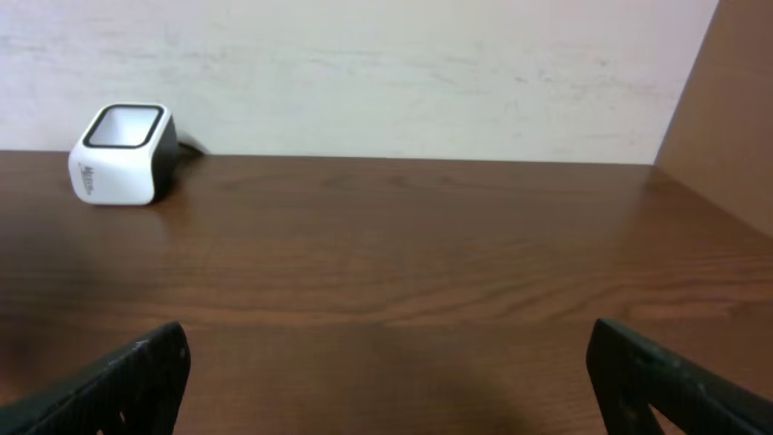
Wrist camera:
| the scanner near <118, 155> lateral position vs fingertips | left by 282 mm |
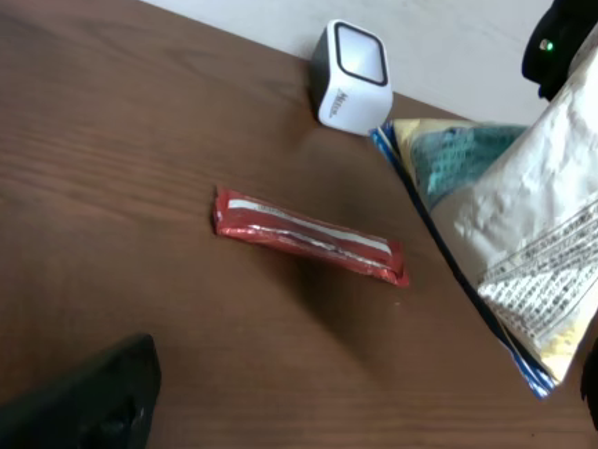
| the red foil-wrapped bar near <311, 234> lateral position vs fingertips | left by 48 mm |
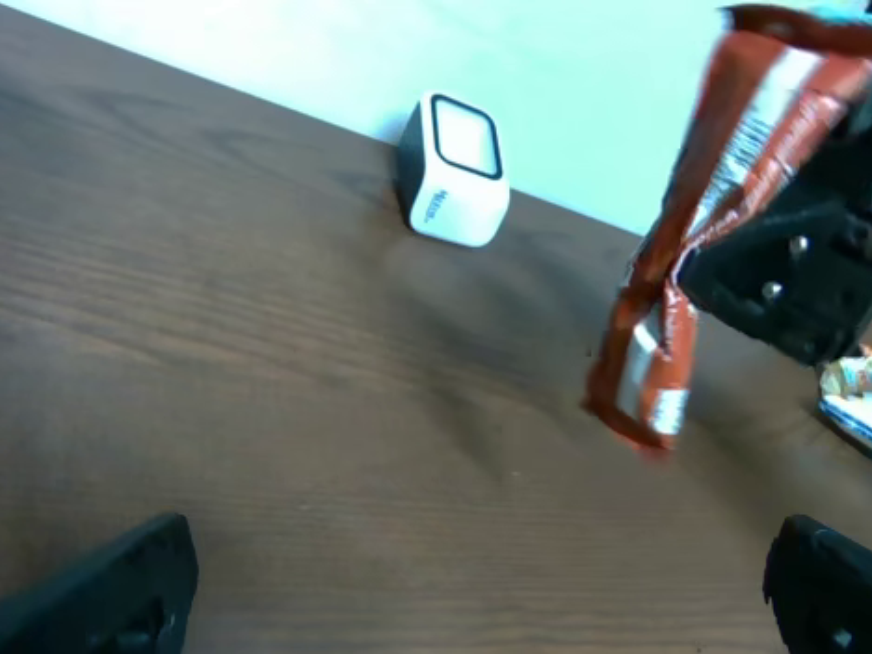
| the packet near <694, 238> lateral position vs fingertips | right by 81 mm |
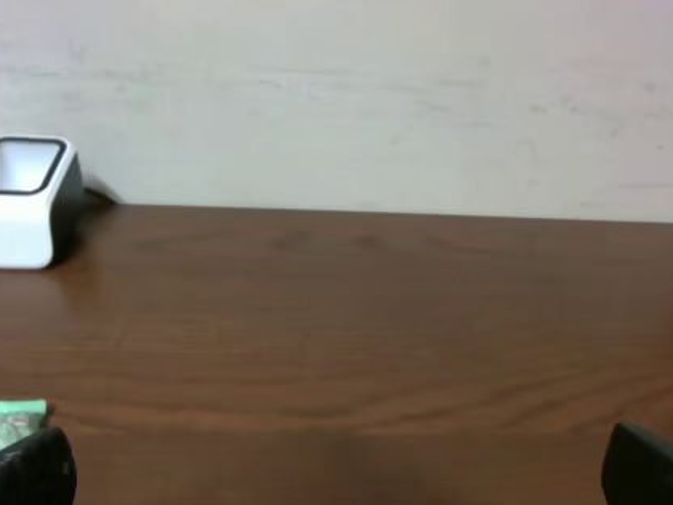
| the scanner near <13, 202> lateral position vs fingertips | left by 261 mm |
